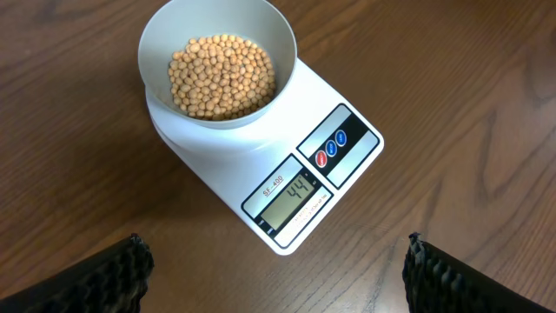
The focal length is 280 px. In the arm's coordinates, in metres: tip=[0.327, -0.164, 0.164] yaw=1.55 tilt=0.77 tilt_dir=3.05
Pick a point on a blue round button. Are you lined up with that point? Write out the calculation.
Blue round button: pixel (340, 134)
Going straight down, the gripper lands at: (267, 249)
Gap right in the image ≈ 0.068 m
Gap up in the image ≈ 0.107 m
Image right, in the arm's axes = (cos(yaw), sin(yaw)) = (cos(1.55), sin(1.55)) = (0.021, 1.000)
Image up, in the arm's axes = (-sin(yaw), cos(yaw)) = (-1.000, 0.021)
Move = gap right × image right + gap up × image up = 0.068 × (0.021, 1.000) + 0.107 × (-1.000, 0.021) = (-0.106, 0.070) m
New position = tip + move = (0.327, -0.164) + (-0.106, 0.070) = (0.221, -0.094) m
Distance to move = √((-0.106)² + 0.070²) = 0.127 m
Lined up (within 0.02 m)? 0.127 ≥ 0.02, so no
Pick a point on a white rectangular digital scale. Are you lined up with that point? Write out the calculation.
White rectangular digital scale: pixel (281, 165)
Going straight down, the gripper lands at: (267, 249)
Gap right in the image ≈ 0.010 m
Gap up in the image ≈ 0.074 m
Image right, in the arm's axes = (cos(yaw), sin(yaw)) = (cos(1.55), sin(1.55)) = (0.021, 1.000)
Image up, in the arm's axes = (-sin(yaw), cos(yaw)) = (-1.000, 0.021)
Move = gap right × image right + gap up × image up = 0.010 × (0.021, 1.000) + 0.074 × (-1.000, 0.021) = (-0.074, 0.012) m
New position = tip + move = (0.327, -0.164) + (-0.074, 0.012) = (0.253, -0.152) m
Distance to move = √((-0.074)² + 0.012²) = 0.075 m
Lined up (within 0.02 m)? 0.075 ≥ 0.02, so no
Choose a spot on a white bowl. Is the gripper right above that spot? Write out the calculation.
White bowl: pixel (188, 18)
Going straight down, the gripper lands at: (267, 249)
Gap right in the image ≈ -0.073 m
Gap up in the image ≈ 0.187 m
Image right, in the arm's axes = (cos(yaw), sin(yaw)) = (cos(1.55), sin(1.55)) = (0.021, 1.000)
Image up, in the arm's axes = (-sin(yaw), cos(yaw)) = (-1.000, 0.021)
Move = gap right × image right + gap up × image up = -0.073 × (0.021, 1.000) + 0.187 × (-1.000, 0.021) = (-0.189, -0.069) m
New position = tip + move = (0.327, -0.164) + (-0.189, -0.069) = (0.138, -0.233) m
Distance to move = √((-0.189)² + (-0.069)²) = 0.201 m
Lined up (within 0.02 m)? 0.201 ≥ 0.02, so no
